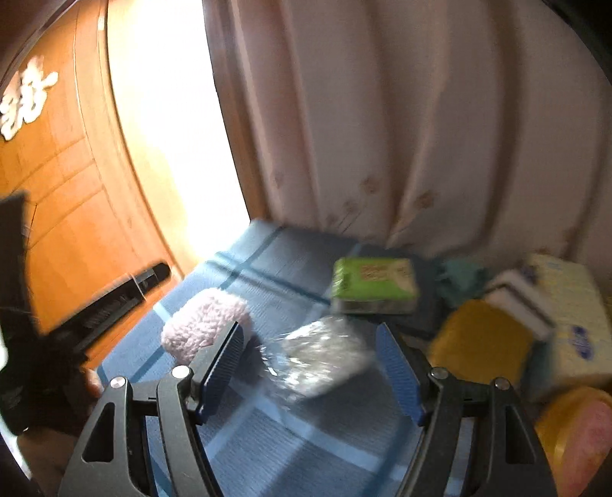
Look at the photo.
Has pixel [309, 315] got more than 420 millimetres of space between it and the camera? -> No.
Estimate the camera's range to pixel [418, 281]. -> Around 206 millimetres.
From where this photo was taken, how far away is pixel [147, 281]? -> Around 117 millimetres.
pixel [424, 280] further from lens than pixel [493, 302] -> Yes.
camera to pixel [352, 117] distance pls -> Around 169 millimetres.
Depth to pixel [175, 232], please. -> Around 990 millimetres.
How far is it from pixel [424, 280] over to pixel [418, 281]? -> Around 7 millimetres.
